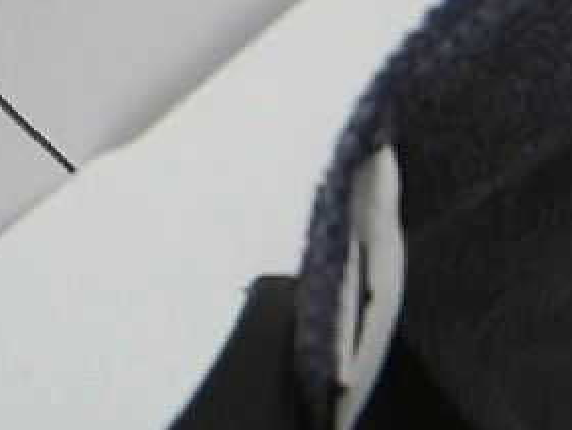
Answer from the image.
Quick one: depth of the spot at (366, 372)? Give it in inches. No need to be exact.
Approx. 4 inches

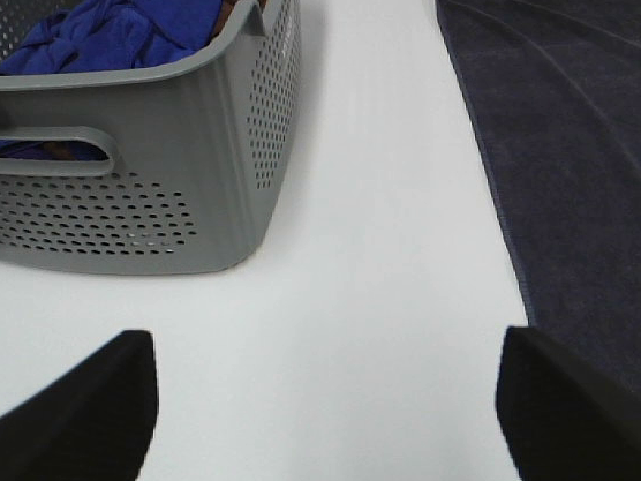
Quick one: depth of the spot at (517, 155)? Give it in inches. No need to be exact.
Approx. 20 inches

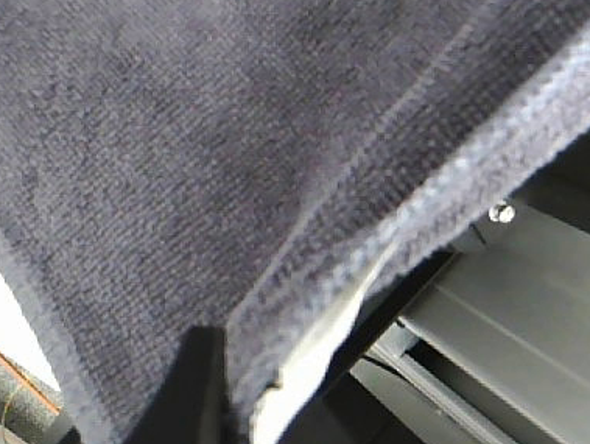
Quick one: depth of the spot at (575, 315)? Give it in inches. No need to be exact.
Approx. 14 inches

